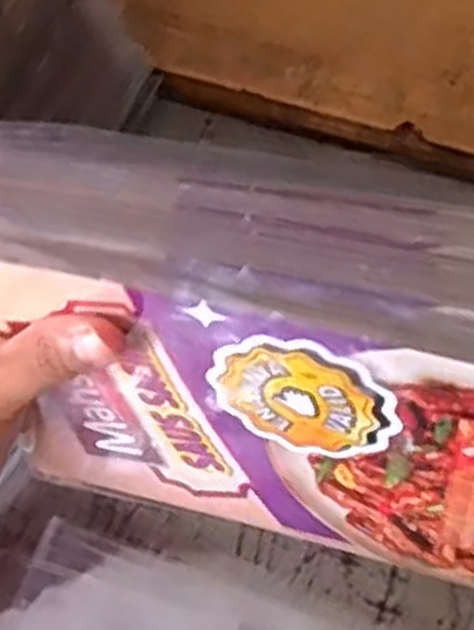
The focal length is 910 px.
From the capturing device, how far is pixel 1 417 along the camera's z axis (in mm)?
265

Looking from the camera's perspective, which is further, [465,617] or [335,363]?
[465,617]

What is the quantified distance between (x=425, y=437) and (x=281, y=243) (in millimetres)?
64

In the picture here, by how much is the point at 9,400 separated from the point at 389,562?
0.137 m

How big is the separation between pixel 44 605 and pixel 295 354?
15.7cm

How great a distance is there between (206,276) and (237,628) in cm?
13.2

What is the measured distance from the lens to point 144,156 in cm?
24.3

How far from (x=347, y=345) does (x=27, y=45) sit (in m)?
0.183

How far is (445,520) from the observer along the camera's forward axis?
274 millimetres

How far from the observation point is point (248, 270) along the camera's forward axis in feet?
0.764

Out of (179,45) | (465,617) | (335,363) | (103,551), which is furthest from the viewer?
(179,45)

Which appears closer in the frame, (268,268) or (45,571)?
(268,268)

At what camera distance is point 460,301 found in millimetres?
218

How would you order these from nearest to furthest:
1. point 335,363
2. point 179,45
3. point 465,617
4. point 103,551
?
1. point 335,363
2. point 465,617
3. point 103,551
4. point 179,45

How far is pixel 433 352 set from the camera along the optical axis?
0.705 feet

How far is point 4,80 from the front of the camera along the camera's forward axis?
33.0 centimetres

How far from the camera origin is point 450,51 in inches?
15.85

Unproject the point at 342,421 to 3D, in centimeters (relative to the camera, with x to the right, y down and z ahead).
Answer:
(2.9, 2.9, 25.0)

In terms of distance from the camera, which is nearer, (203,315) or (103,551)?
(203,315)

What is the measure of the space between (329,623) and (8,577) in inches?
4.60

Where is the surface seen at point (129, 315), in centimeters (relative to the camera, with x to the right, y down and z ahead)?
(-2.8, 0.0, 24.2)

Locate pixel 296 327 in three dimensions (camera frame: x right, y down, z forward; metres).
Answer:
(0.015, 0.003, 0.228)

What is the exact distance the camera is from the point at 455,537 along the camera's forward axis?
281 mm
